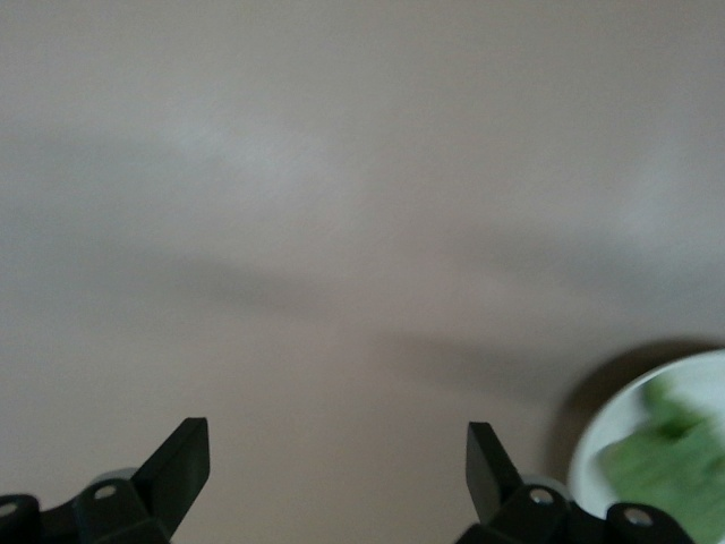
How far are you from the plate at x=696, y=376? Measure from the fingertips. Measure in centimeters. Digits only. 28
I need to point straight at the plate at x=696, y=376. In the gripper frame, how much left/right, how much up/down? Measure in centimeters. right by 24, down by 2
